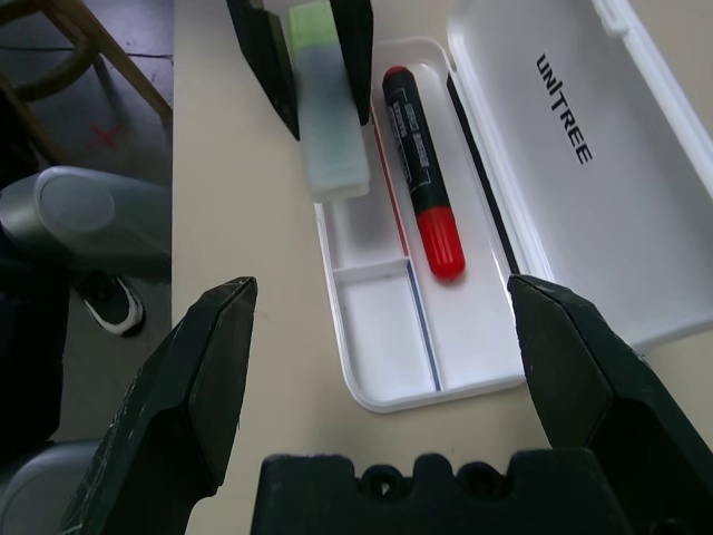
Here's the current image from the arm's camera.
The tray located at [368, 395] has a depth from the camera of 0.186 m.
Judging by eye, the stick located at [329, 134] is 0.177 m from the camera.
The Euclidean distance from the tray located at [368, 395] to the stick located at [329, 134] measures 0.109 m.
